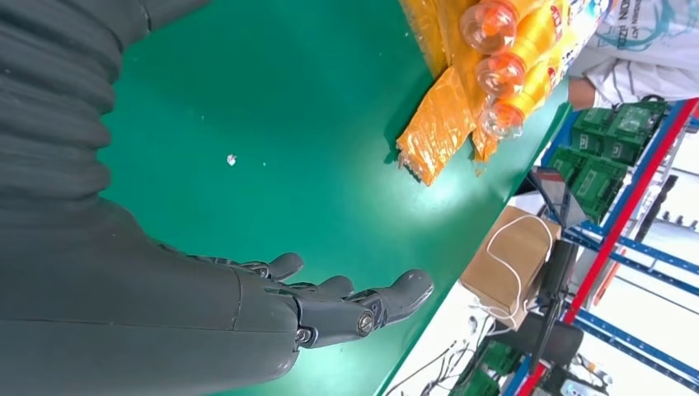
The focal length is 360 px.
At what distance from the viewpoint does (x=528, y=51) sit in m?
0.423

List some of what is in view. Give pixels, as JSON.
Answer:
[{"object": "bottle caps", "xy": [500, 74]}]

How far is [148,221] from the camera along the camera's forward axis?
0.881 ft

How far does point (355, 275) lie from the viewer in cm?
49.2

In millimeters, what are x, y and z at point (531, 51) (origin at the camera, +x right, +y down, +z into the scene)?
(221, -182, 423)

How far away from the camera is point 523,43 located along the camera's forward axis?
42.0cm

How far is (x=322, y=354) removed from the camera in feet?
1.720

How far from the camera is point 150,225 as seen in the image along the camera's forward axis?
27.0 cm

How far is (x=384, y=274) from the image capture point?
1.789 feet

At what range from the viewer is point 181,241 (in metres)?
0.293

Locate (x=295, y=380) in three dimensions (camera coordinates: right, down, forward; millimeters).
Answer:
(-74, 252, 501)
